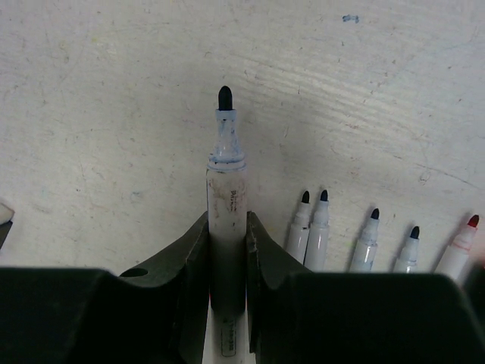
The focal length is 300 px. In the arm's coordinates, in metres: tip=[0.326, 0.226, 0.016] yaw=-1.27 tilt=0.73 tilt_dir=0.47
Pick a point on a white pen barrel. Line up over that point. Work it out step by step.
White pen barrel: pixel (226, 190)
Spot straight below the gripper: (230, 219)
Offset right in the picture ≈ 0.006 m
Offset up in the picture ≈ 0.021 m
Picture right, in the arm's axes = (cos(yaw), sin(yaw)) = (cos(-1.27), sin(-1.27)) = (0.296, -0.955)
Picture up, in the arm's axes = (-sin(yaw), cos(yaw)) = (0.955, 0.296)
Move = offset right * picture right + offset up * picture up = 0.006 * (0.296, -0.955) + 0.021 * (0.955, 0.296) = (0.022, 0.000) m
New position = tip + move = (0.326, 0.226) + (0.022, 0.000) = (0.348, 0.226) m
Length of the move = sqrt(0.022^2 + 0.000^2) = 0.022 m
Already lined up (within 0.02 m)? 0.022 >= 0.02, so no
